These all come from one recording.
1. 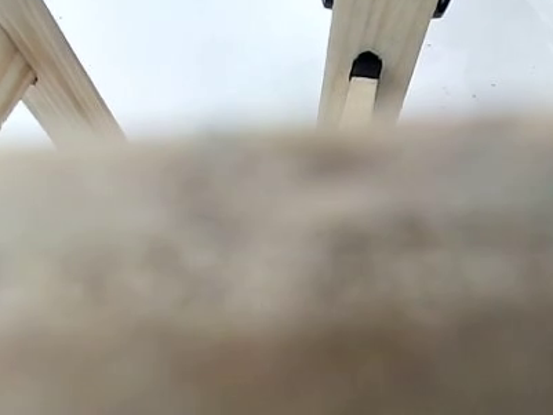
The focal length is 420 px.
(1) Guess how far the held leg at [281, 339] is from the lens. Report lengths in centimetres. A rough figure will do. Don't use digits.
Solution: five centimetres
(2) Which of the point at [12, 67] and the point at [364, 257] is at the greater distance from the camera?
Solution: the point at [12, 67]
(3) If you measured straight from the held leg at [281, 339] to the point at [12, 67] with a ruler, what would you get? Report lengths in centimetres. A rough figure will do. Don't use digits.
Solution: fourteen centimetres
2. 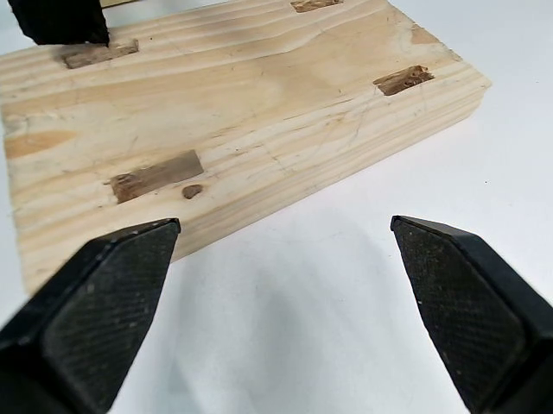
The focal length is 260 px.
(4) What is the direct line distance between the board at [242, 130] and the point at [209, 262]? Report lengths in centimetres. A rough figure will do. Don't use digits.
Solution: seven centimetres
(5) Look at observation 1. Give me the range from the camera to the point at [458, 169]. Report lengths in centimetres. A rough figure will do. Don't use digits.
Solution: eight centimetres
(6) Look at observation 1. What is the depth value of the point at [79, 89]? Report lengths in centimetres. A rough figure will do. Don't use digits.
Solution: sixteen centimetres
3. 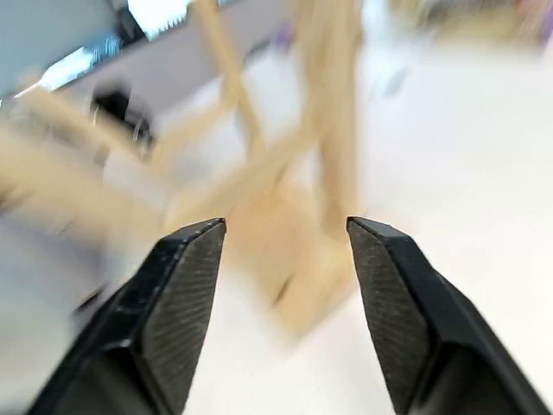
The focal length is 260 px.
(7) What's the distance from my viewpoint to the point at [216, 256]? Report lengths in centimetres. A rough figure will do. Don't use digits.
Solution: nine centimetres
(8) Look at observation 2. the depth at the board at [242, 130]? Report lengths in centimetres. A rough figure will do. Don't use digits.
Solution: fourteen centimetres
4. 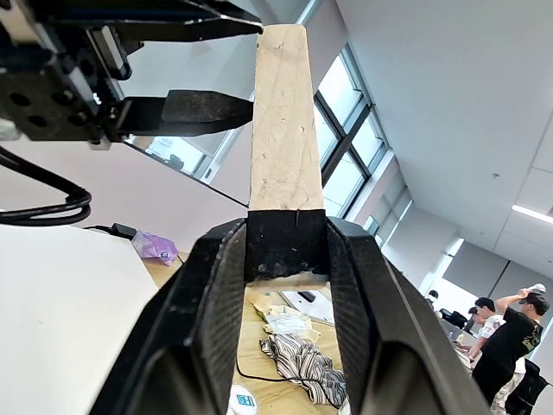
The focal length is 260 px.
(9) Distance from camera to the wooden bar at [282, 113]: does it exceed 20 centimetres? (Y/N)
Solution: N
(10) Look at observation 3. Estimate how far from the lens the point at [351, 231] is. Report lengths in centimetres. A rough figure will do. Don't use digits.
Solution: ten centimetres
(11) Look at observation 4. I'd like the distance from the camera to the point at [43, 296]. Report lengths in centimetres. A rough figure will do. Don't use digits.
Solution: forty-nine centimetres
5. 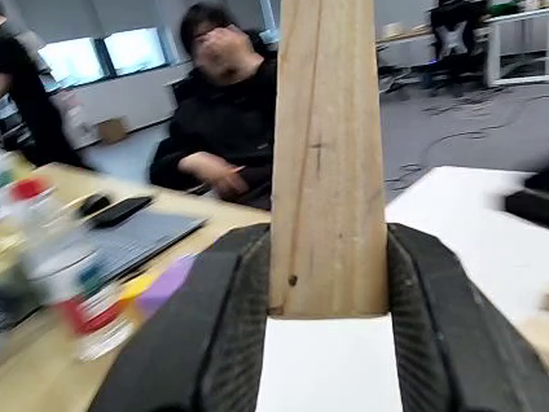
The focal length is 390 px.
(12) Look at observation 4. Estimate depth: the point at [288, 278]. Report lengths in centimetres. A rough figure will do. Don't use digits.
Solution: nine centimetres
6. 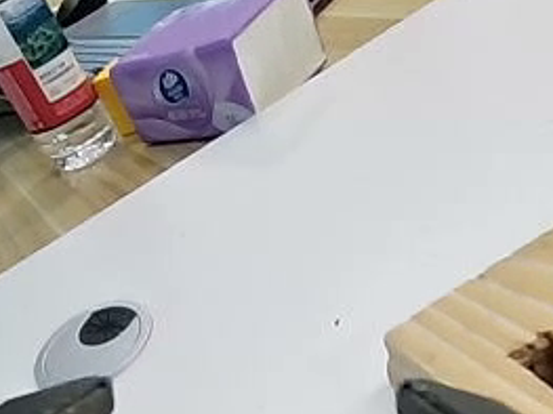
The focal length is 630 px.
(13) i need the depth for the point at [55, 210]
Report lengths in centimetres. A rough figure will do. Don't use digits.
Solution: forty-five centimetres
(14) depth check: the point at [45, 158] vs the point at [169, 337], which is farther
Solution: the point at [45, 158]
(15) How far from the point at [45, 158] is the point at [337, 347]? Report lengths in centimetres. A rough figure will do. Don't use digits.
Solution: forty-two centimetres
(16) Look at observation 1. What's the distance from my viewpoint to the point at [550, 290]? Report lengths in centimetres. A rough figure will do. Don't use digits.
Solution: six centimetres
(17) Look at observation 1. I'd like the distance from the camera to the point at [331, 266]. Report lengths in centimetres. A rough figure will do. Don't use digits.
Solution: six centimetres
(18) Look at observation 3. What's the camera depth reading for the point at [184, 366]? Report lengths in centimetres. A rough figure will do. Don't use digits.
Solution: seven centimetres
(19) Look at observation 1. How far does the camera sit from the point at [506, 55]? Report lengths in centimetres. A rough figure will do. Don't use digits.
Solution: thirty-four centimetres
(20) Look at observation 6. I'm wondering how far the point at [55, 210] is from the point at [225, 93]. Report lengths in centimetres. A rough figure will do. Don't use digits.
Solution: fourteen centimetres
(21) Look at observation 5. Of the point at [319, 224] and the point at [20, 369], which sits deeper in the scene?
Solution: the point at [20, 369]
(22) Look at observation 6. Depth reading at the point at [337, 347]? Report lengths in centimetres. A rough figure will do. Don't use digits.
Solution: twenty-two centimetres
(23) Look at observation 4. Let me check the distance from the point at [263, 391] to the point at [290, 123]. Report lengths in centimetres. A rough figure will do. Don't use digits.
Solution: sixty-eight centimetres
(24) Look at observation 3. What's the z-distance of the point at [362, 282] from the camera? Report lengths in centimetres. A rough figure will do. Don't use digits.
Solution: nine centimetres
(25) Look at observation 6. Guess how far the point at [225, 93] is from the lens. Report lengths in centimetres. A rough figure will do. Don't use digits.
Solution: forty-four centimetres
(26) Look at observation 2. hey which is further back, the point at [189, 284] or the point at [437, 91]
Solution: the point at [437, 91]
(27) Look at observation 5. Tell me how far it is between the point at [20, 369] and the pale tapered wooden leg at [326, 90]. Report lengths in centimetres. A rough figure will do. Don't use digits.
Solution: fifty-seven centimetres
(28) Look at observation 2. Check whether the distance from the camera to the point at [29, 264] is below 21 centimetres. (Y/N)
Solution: Y
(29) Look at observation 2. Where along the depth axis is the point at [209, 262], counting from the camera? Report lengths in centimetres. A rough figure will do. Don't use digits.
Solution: thirteen centimetres
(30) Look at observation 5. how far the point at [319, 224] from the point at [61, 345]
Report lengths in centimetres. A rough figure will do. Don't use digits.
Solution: fifty-five centimetres
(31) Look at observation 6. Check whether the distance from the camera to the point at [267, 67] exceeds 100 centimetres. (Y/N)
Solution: N
